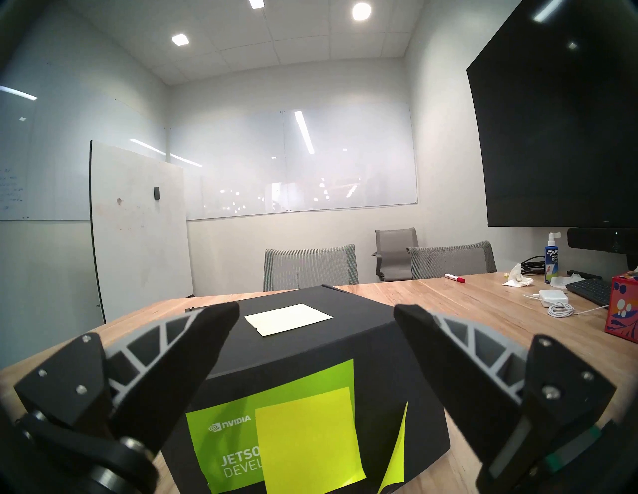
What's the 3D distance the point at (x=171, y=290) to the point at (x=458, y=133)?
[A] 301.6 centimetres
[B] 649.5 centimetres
A
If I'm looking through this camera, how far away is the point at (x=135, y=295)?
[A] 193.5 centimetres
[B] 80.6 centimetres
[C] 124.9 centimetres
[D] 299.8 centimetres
A
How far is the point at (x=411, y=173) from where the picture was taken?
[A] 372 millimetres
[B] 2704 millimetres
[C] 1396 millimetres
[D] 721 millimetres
B
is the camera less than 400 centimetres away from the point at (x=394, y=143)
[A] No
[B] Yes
B
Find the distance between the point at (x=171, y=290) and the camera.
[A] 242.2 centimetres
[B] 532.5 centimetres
A
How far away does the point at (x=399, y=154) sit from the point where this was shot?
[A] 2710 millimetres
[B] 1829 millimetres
A
